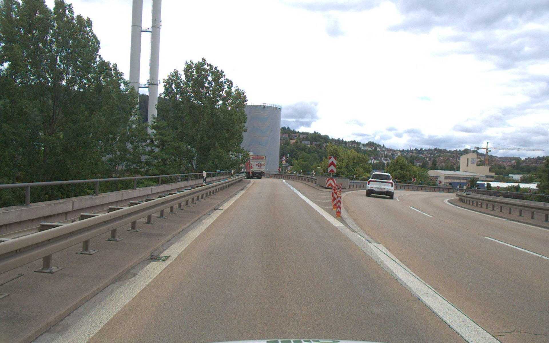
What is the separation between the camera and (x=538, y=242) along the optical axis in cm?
1189

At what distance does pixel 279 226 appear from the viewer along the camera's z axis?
484 inches

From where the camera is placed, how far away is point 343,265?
7.48 metres

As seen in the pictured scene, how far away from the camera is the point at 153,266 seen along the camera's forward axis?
7.12 metres

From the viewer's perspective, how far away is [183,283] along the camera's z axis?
6.06 m

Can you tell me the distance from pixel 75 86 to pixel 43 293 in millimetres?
44695

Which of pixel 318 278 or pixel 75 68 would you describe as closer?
pixel 318 278

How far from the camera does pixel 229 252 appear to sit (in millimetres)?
8431

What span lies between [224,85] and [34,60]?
58.3 feet

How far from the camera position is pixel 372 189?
30.4 m

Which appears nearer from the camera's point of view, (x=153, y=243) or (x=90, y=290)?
(x=90, y=290)

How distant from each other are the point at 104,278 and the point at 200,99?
4279 cm

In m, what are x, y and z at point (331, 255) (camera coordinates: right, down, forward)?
(0.94, 1.49, 8.33)

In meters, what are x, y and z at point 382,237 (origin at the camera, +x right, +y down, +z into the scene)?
(2.41, 1.53, 10.73)

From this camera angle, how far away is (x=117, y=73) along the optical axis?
41435 mm

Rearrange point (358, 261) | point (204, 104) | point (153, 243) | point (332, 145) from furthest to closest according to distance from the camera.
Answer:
1. point (332, 145)
2. point (204, 104)
3. point (153, 243)
4. point (358, 261)

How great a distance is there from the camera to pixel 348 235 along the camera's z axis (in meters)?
10.8

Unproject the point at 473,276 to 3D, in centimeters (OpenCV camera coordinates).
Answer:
(297, 156, 704)

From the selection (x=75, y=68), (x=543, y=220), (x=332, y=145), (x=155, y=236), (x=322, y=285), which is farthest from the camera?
(x=332, y=145)

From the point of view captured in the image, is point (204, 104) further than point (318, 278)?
Yes

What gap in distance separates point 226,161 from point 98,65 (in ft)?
50.3

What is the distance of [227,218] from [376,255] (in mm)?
6503

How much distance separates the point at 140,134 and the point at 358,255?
40.2m
